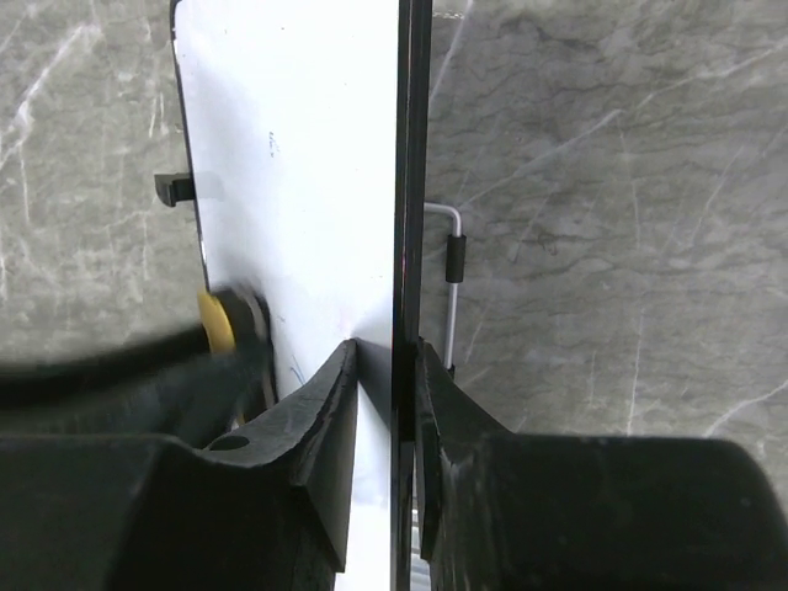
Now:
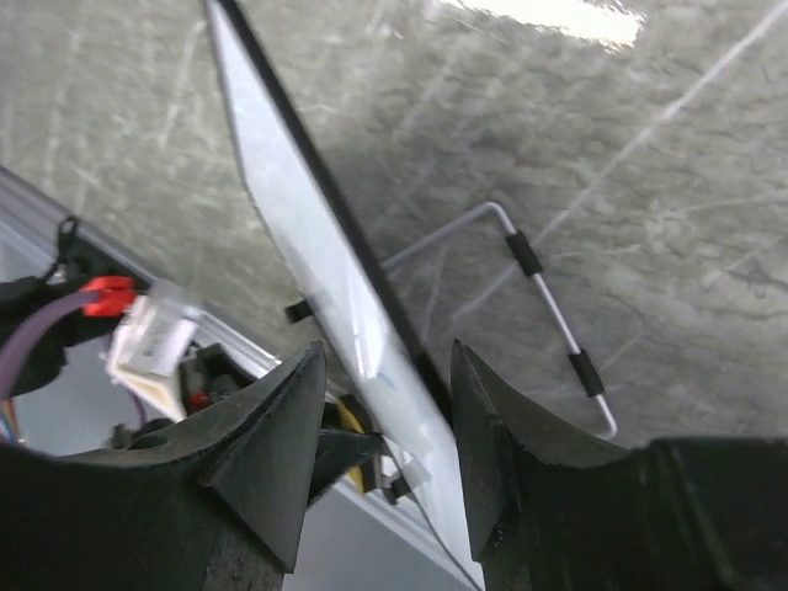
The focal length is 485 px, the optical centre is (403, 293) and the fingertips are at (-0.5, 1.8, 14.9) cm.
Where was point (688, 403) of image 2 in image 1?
[544, 362]
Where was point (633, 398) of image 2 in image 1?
[501, 375]
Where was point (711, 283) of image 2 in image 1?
[514, 256]
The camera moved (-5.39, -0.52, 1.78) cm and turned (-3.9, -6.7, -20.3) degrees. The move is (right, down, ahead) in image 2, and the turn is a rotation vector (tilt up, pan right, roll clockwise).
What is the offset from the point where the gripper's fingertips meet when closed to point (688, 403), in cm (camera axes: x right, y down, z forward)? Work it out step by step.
Same point in image 1: (544, 362)
Lens distortion: small
Corrected for the turn = (544, 362) rotated by (3.9, 6.7, 20.3) degrees = (576, 387)
Disparity in x = 576 − 688 = -112 px
Pixels from centre = 576 − 403 = 173 px
Depth = (focal length × move right − pixels from centre × move ahead) / disparity = (485 × (-5.39) − 173 × 1.78) / (-112) = (-2614.15 − 307.94) / (-112) = -2922.09 / (-112) = 26.1 cm
Right of the camera ≈ 15.5 cm
Down from the camera ≈ 6.0 cm
Offset = (right, down, depth) − fingertips = (15.5, 6.0, 26.1) − (-0.5, 1.8, 14.9) = (16.0, 4.2, 11.2) cm
Between the fingers? no
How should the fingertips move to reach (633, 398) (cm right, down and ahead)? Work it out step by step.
Same point in image 1: (501, 375)
Lens distortion: small
Corrected for the turn = (501, 375) rotated by (3.9, 6.7, 20.3) degrees = (529, 383)
Disparity in x = 529 − 633 = -104 px
Pixels from centre = 529 − 403 = 126 px
Depth = (focal length × move right − pixels from centre × move ahead) / disparity = (485 × (-5.39) − 126 × 1.78) / (-104) = (-2614.15 − 224.28) / (-104) = -2838.43 / (-104) = 27.3 cm
Right of the camera ≈ 13.0 cm
Down from the camera ≈ 6.0 cm
Offset = (right, down, depth) − fingertips = (13.0, 6.0, 27.3) − (-0.5, 1.8, 14.9) = (13.5, 4.2, 12.4) cm
Between the fingers? no
